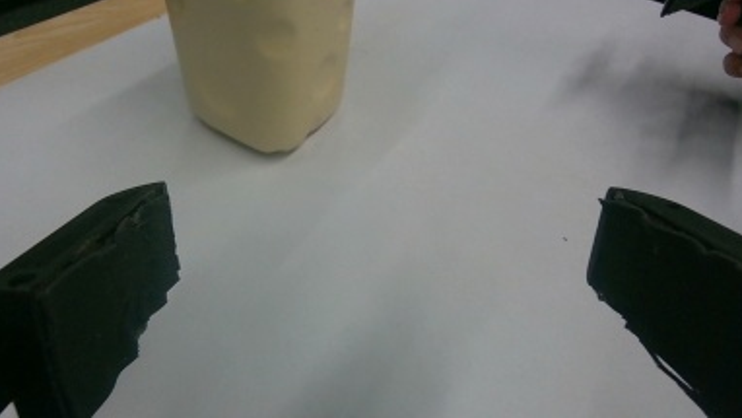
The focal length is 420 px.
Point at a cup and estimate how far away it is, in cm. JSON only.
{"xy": [261, 43], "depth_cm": 20.1}
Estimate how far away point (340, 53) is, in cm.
25.2
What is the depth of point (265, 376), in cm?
18.1
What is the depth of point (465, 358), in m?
0.195
